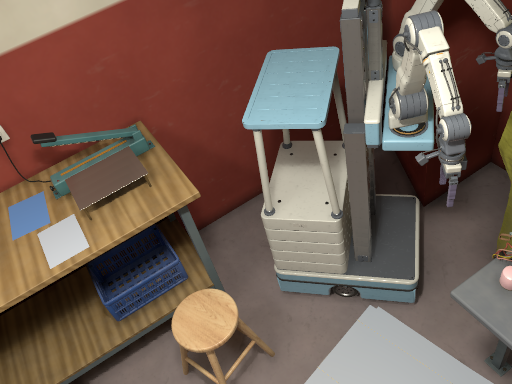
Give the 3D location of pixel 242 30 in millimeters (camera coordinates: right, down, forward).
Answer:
(-67, -797, 2407)

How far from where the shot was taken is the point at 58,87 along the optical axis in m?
2.08

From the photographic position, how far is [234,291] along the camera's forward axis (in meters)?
2.67

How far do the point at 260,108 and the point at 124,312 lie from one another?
1.24 metres

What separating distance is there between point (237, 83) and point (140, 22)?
2.055ft

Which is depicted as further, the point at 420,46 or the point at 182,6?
the point at 182,6

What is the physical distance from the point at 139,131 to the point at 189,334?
89.0cm

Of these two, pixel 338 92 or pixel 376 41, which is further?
pixel 338 92

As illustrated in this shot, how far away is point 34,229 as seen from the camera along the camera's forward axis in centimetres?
198.7

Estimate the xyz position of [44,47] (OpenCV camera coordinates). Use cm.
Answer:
(-85.2, -58.2, 196.6)

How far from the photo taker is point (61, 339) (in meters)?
2.35

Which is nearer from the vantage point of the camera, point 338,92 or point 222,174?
point 338,92

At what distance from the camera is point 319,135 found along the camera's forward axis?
176.9cm

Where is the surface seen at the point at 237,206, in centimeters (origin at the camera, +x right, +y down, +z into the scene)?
(-11.7, 9.2, 308.9)

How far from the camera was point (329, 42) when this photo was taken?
274.7cm

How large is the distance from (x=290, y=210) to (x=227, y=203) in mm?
925

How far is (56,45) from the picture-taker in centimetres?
198.6

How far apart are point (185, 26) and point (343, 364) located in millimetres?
1700

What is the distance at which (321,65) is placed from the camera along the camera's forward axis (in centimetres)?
195.7

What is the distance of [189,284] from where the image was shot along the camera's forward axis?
7.964 ft

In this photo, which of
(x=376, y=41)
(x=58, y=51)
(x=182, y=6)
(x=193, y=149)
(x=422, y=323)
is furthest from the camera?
(x=193, y=149)

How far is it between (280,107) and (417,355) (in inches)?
49.91

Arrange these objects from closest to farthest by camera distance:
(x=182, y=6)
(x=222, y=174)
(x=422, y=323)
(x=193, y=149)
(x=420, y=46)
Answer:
(x=420, y=46) < (x=182, y=6) < (x=422, y=323) < (x=193, y=149) < (x=222, y=174)
